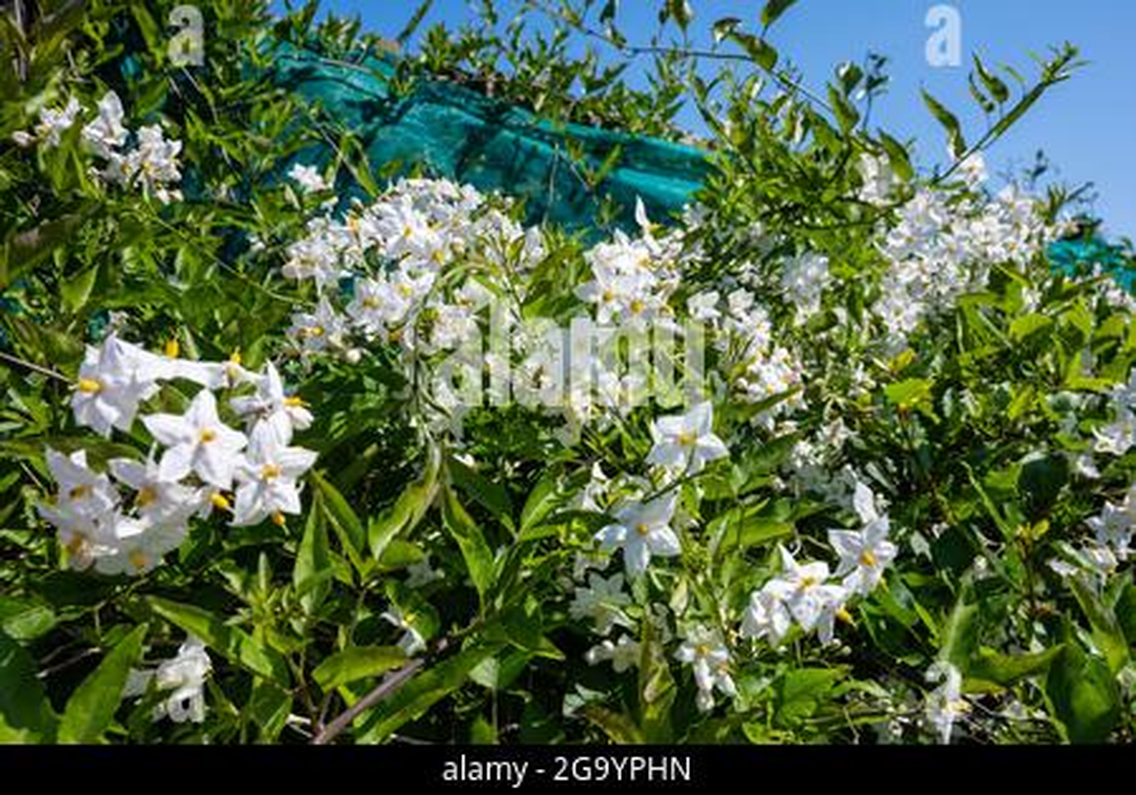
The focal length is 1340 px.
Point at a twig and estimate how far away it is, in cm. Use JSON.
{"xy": [374, 697], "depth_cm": 38.2}
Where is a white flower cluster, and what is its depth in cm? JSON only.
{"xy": [172, 458], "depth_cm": 36.5}
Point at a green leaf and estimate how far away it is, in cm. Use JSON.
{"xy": [225, 639], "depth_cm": 37.0}
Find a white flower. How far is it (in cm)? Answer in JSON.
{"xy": [864, 546], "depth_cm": 48.2}
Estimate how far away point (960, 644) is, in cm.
44.8
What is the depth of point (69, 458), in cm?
37.7
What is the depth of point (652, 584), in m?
0.48
